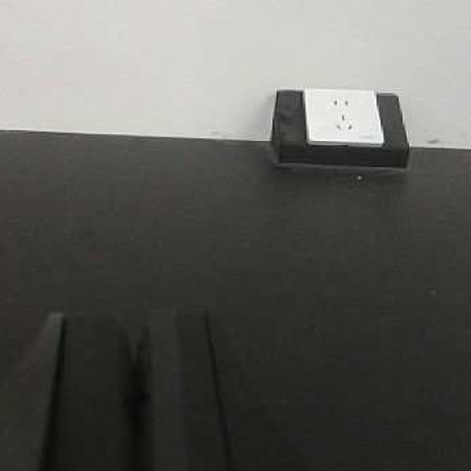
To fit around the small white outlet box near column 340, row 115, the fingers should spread 85 mm.
